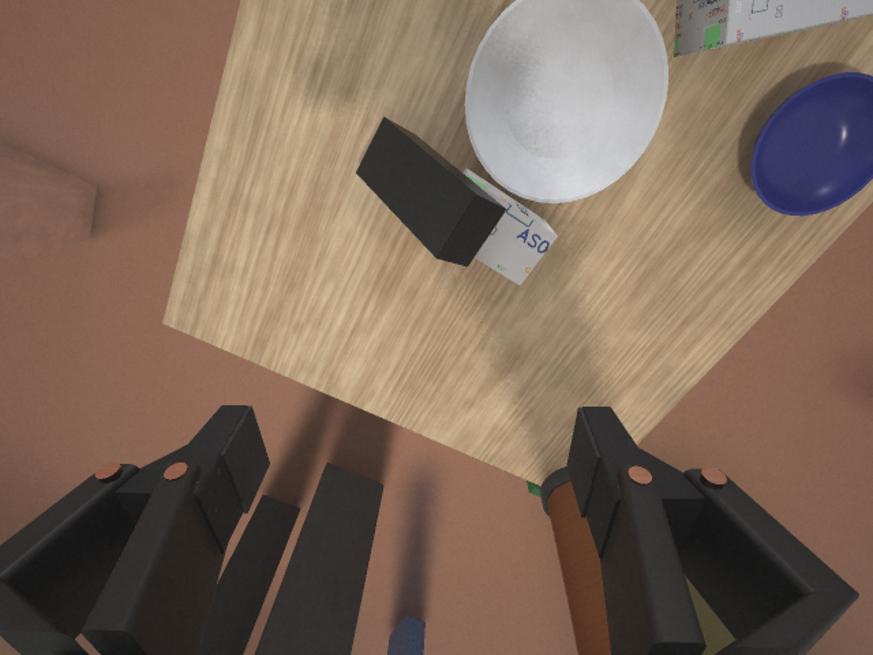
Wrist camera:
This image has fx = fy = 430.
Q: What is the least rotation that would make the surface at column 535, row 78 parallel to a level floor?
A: ~0 degrees
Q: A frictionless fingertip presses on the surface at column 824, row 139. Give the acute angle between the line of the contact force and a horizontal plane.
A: ~90 degrees
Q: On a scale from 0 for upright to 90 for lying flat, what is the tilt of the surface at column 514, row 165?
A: ~55 degrees
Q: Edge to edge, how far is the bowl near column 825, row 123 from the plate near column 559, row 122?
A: ~8 cm
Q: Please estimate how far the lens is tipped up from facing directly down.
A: ~27 degrees
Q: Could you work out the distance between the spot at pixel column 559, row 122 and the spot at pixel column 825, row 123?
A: ~22 cm
